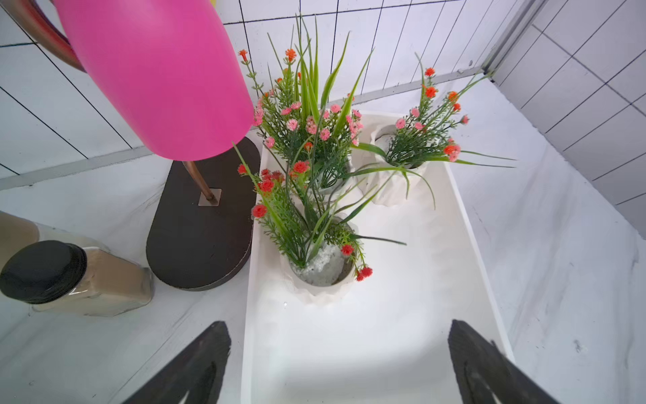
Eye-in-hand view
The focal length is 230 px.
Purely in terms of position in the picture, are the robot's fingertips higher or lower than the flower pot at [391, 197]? The robot's fingertips are lower in the picture.
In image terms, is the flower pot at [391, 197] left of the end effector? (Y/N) N
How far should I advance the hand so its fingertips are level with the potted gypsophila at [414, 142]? I'd say 0.208 m.
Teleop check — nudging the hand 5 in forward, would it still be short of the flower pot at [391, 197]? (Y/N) Y
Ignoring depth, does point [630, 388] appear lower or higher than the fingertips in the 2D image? Point [630, 388] is lower in the 2D image.
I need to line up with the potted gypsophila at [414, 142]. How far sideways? It comes to 0.097 m to the right.
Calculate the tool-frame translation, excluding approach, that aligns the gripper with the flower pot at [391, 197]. The gripper should go 0.086 m to the right and 0.054 m down.
